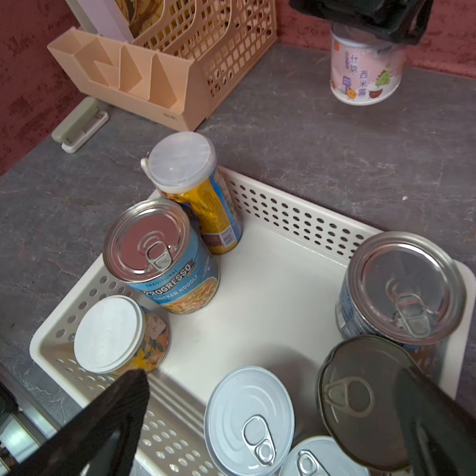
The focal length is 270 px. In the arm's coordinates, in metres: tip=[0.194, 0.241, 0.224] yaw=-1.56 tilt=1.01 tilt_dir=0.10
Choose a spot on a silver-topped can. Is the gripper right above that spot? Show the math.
Silver-topped can: pixel (402, 300)
Where the gripper would land: (296, 399)
Offset right in the picture ≈ 0.090 m
Offset up in the picture ≈ 0.060 m
Picture right, in the arm's axes = (cos(yaw), sin(yaw)) = (cos(-1.56), sin(-1.56)) = (0.011, -1.000)
Picture up, in the arm's axes = (-sin(yaw), cos(yaw)) = (1.000, 0.011)
Move = offset right · picture right + offset up · picture up = 0.090 · (0.011, -1.000) + 0.060 · (1.000, 0.011) = (0.061, -0.089) m
New position = tip + move = (0.194, 0.241) + (0.061, -0.089) = (0.255, 0.152) m
Distance to move = √(0.061² + (-0.089)²) = 0.108 m
Lined up (within 0.02 m)? 0.108 ≥ 0.02, so no
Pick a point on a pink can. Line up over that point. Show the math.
Pink can: pixel (367, 60)
Where the gripper would land: (296, 399)
Offset right in the picture ≈ 0.094 m
Offset up in the picture ≈ 0.279 m
Picture right, in the arm's axes = (cos(yaw), sin(yaw)) = (cos(-1.56), sin(-1.56)) = (0.011, -1.000)
Picture up, in the arm's axes = (-sin(yaw), cos(yaw)) = (1.000, 0.011)
Move = offset right · picture right + offset up · picture up = 0.094 · (0.011, -1.000) + 0.279 · (1.000, 0.011) = (0.280, -0.091) m
New position = tip + move = (0.194, 0.241) + (0.280, -0.091) = (0.474, 0.150) m
Distance to move = √(0.280² + (-0.091)²) = 0.294 m
Lined up before the move (within 0.02 m)? 0.294 ≥ 0.02, so no
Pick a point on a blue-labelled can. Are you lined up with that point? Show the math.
Blue-labelled can: pixel (156, 255)
Where the gripper would land: (296, 399)
Offset right in the picture ≈ -0.121 m
Offset up in the picture ≈ 0.106 m
Picture right, in the arm's axes = (cos(yaw), sin(yaw)) = (cos(-1.56), sin(-1.56)) = (0.011, -1.000)
Picture up, in the arm's axes = (-sin(yaw), cos(yaw)) = (1.000, 0.011)
Move = offset right · picture right + offset up · picture up = -0.121 · (0.011, -1.000) + 0.106 · (1.000, 0.011) = (0.105, 0.122) m
New position = tip + move = (0.194, 0.241) + (0.105, 0.122) = (0.299, 0.363) m
Distance to move = √(0.105² + 0.122²) = 0.161 m
Lined up (within 0.02 m)? 0.161 ≥ 0.02, so no
